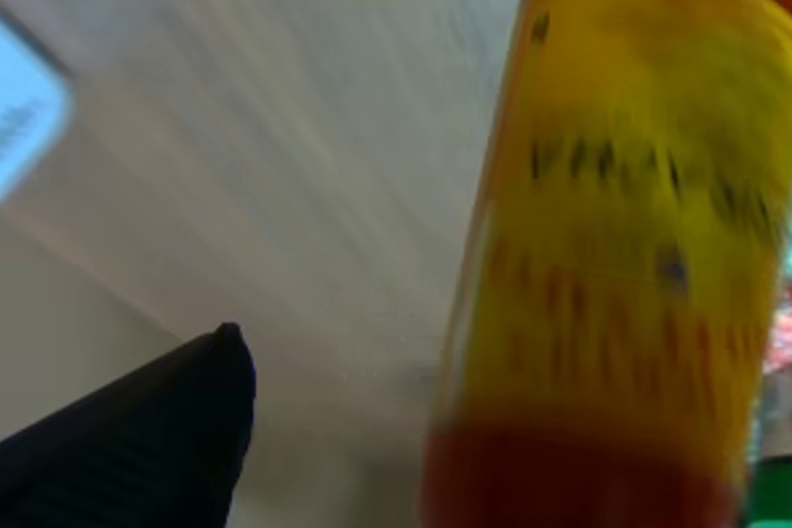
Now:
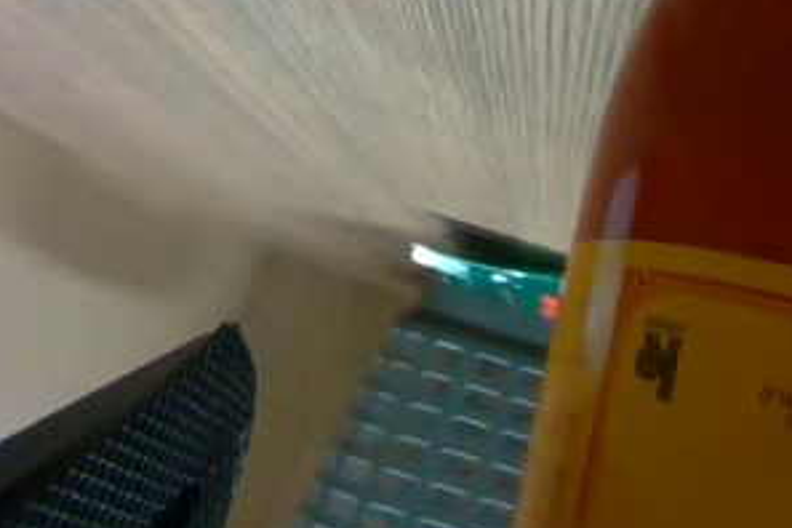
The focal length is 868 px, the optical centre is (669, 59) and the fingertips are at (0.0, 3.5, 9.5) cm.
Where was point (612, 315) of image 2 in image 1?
[522, 28]
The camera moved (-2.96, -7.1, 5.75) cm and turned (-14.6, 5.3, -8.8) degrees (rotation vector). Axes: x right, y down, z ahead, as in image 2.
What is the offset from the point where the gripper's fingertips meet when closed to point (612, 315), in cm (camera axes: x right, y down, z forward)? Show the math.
Match in image 1: (522, 28)
Lens distortion: small
Corrected for the turn = (522, 28) rotated by (14.6, -5.3, 8.8) degrees = (453, -234)
Disparity in y = -234 - 315 = -549 px
Pixels from centre = -234 - 59 = -293 px
Depth = (focal length * move down - pixels from centre * move ahead) / disparity = (868 * (-7.1) - (-293) * 5.75) / (-549) = (-6162.8 - (-1684.75)) / (-549) = -4478.05 / (-549) = 8.2 cm
Right of the camera = (x - centre x) * depth / focal length = (612 - 669) * 8.2 / 868 = -0.5 cm
Down from the camera = (y - centre y) * depth / focal length = (315 - 59) * 8.2 / 868 = 2.4 cm
Offset = (right, down, depth) - fingertips = (-0.5, 2.4, 8.2) - (0.0, 3.5, 9.5) = (-0.5, -1.1, -1.3) cm
Between the fingers? maybe
